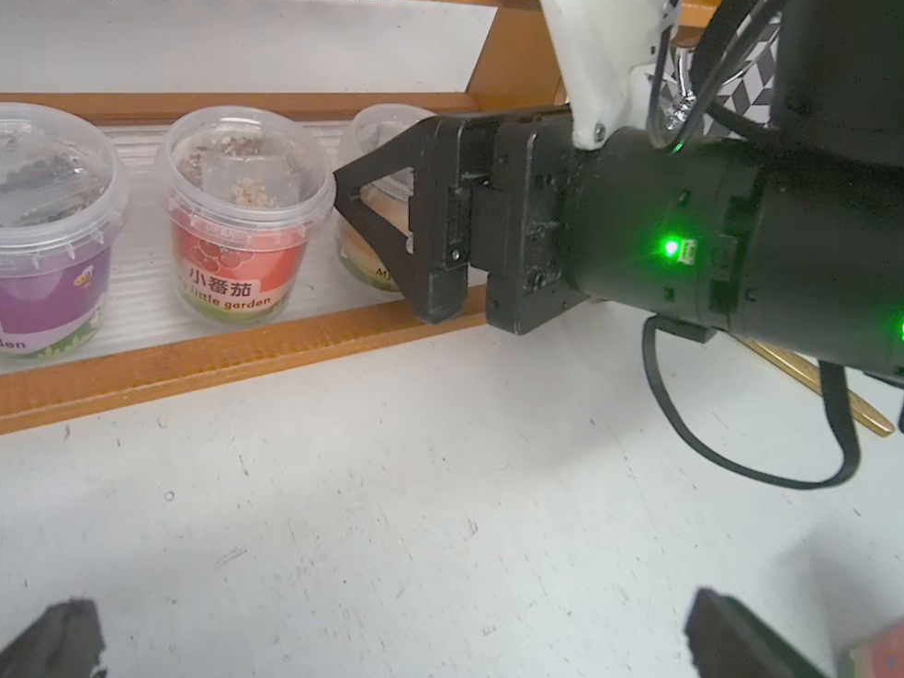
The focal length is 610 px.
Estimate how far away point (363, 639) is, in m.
0.220
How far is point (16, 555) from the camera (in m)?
0.207
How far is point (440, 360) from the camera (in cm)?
31.6
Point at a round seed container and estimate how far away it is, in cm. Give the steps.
Position in the image: (245, 171)
Endpoints: (171, 225), (332, 199)
Apparent span = √((332 - 171)² + (225 - 199)²) = 163 px
Physical span ≈ 6.2 cm
Depth = focal length × physical span / apparent span = 610 × 6.2 / 163 = 23.2 cm
